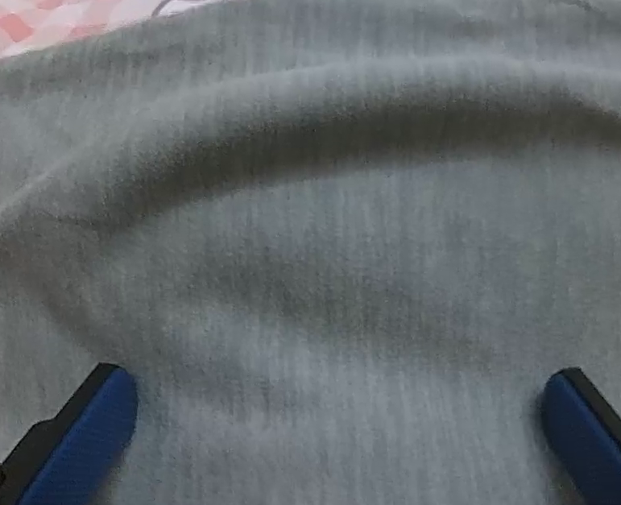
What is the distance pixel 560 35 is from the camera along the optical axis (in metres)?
0.128

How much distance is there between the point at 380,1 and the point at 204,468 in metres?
0.130

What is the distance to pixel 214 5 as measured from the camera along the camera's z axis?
0.130 metres

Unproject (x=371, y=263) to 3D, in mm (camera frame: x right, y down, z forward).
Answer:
(13, 2, 107)

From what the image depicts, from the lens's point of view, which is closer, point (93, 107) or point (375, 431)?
point (375, 431)

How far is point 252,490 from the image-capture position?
3.77 inches

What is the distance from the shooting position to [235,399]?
0.339 ft

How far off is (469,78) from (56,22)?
158 millimetres

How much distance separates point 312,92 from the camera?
11.3 centimetres

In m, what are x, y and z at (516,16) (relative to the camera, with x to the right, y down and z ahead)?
(0.062, -0.072, 0.129)

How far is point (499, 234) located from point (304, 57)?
0.069 metres

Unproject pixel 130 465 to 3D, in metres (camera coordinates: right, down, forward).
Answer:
(-0.040, 0.048, 0.098)

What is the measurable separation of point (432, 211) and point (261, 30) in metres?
0.069

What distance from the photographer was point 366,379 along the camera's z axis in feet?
0.342

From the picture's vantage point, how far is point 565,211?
4.37 inches

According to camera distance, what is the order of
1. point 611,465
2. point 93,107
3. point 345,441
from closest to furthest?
point 611,465 → point 345,441 → point 93,107

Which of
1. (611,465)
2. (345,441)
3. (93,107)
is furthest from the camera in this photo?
(93,107)

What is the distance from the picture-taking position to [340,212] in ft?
0.363

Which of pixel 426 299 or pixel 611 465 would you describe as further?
pixel 426 299

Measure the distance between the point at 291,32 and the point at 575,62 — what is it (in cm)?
8.5

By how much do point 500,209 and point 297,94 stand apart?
5.6cm

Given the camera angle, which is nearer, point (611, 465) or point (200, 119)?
point (611, 465)

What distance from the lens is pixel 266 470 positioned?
0.097m
